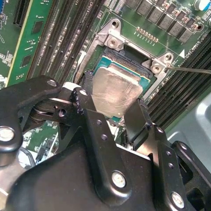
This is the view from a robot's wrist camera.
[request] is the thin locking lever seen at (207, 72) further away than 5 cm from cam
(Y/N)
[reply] Y
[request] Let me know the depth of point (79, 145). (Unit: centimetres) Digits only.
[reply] 7.5
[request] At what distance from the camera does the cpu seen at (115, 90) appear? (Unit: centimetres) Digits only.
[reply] 14.4
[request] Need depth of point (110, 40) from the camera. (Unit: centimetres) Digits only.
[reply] 14.1
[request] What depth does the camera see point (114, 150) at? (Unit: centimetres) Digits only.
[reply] 7.3
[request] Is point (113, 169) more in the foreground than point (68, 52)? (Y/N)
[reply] Y
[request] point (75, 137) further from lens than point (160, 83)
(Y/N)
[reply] N
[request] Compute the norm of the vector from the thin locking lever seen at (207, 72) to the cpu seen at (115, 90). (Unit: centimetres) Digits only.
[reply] 6.7
